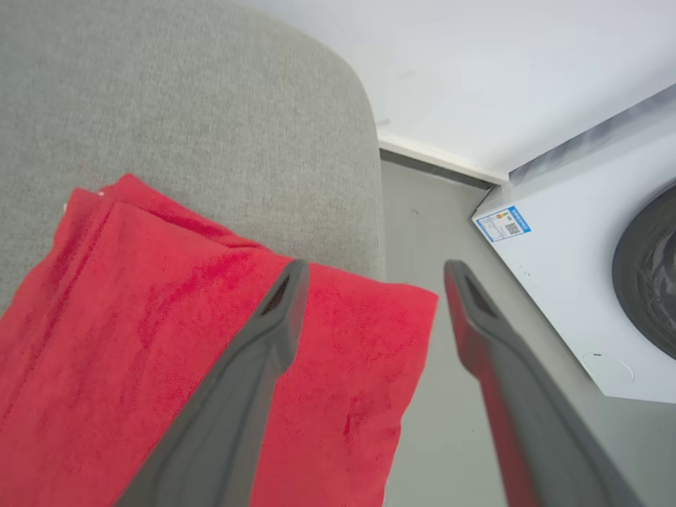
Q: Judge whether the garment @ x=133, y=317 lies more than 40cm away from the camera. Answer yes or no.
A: No
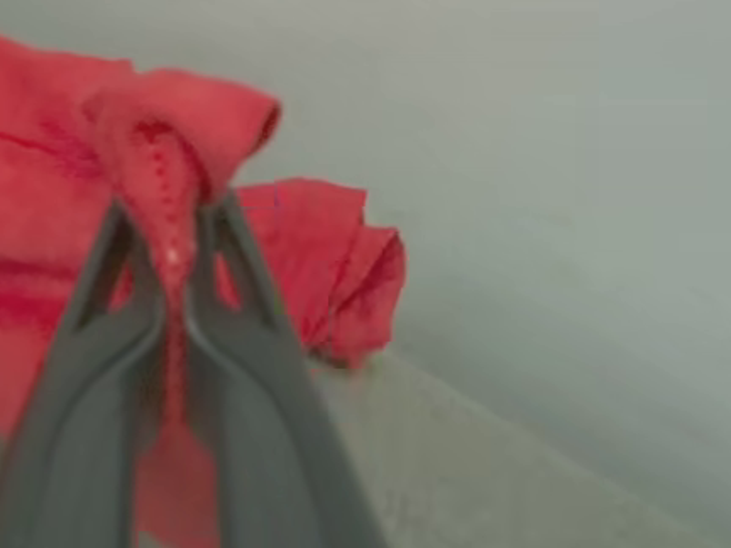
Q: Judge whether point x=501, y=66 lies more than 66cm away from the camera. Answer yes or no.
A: No
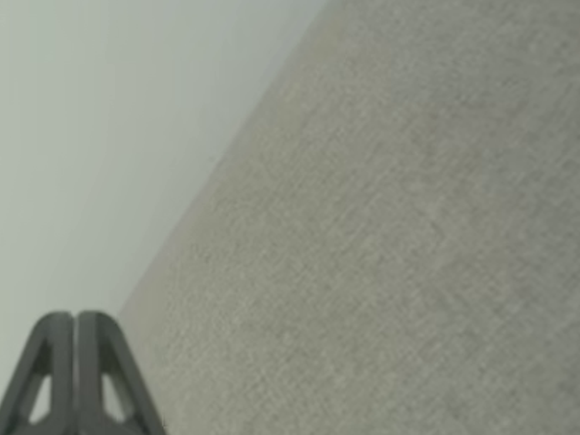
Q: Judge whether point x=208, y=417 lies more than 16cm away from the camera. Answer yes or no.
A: Yes
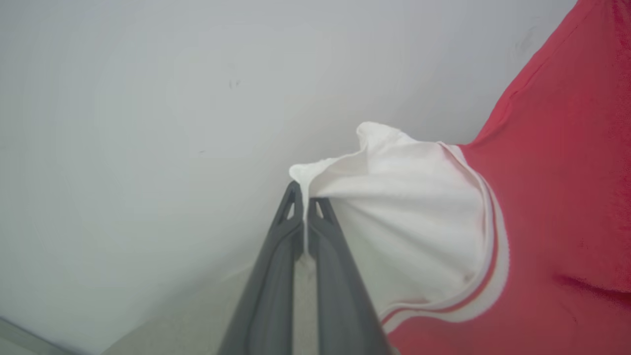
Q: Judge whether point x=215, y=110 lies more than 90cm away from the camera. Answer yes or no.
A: No
